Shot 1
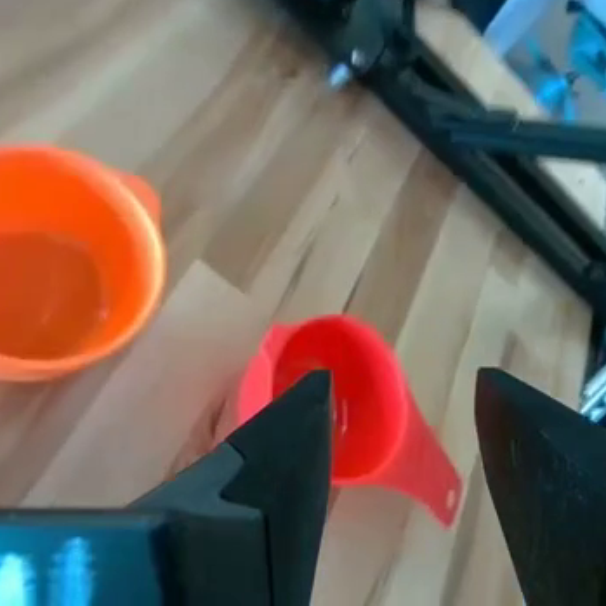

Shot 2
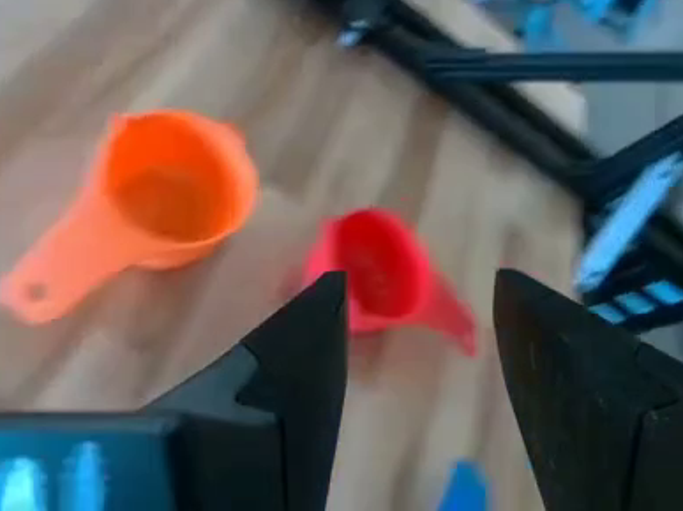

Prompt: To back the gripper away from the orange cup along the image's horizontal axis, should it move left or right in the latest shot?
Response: right

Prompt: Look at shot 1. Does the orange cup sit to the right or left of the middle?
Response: left

